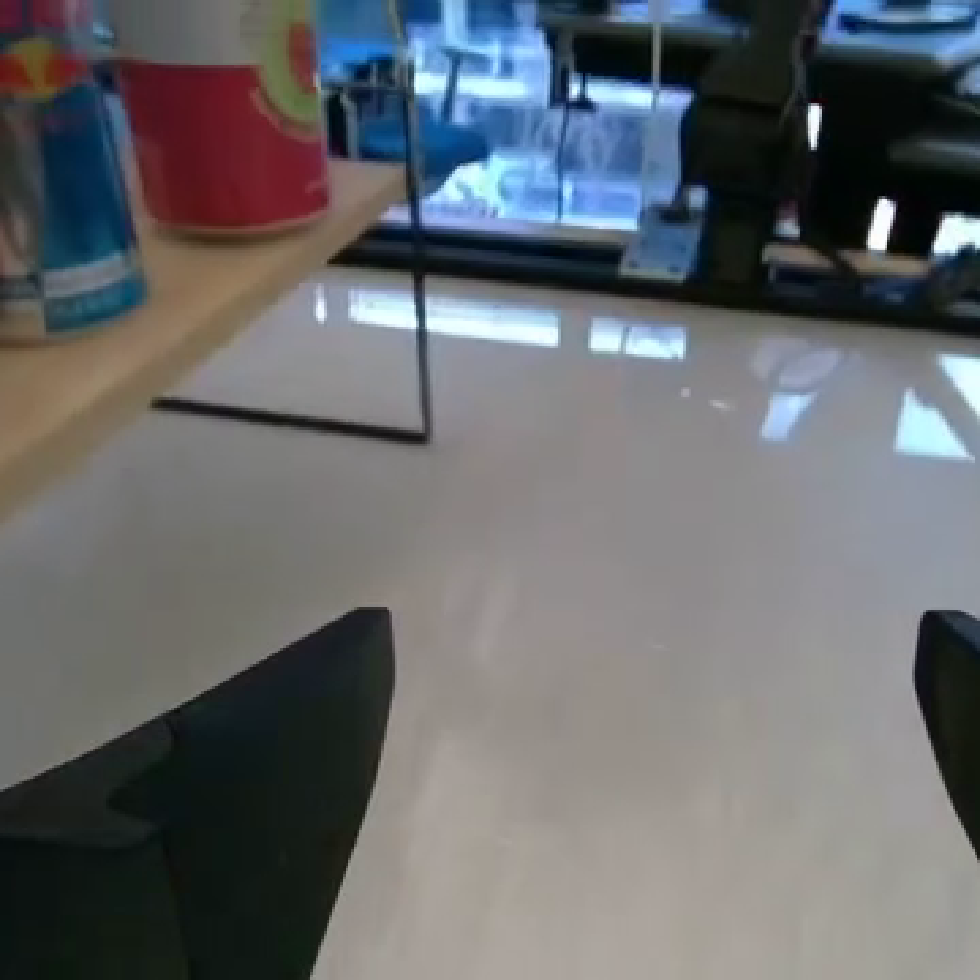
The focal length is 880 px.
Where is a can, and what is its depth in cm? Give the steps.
Position in the image: (216, 66)
Edge pixels: (130, 122), (320, 108)
Span in pixels = sqrt((320 - 130)^2 + (122 - 108)^2) = 191 px
Real span: about 6.1 cm
Distance from the camera = focal length * real span / span in pixels = 880 * 6.1 / 191 = 28.1 cm
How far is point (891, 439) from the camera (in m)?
0.508
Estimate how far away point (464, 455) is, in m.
0.474
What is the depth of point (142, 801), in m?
0.063
